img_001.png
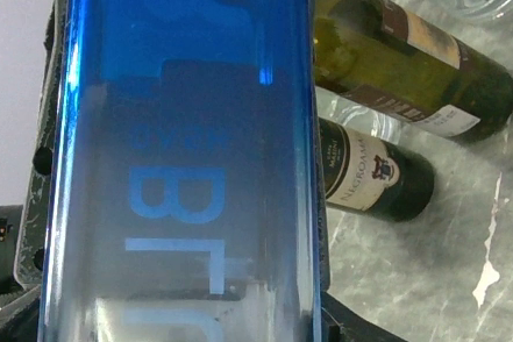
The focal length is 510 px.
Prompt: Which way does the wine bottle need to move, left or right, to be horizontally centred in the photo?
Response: left

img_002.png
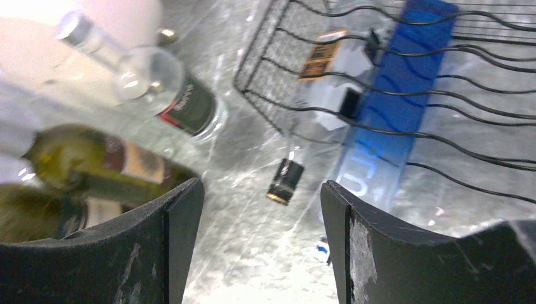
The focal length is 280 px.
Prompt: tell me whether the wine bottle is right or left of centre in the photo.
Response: left

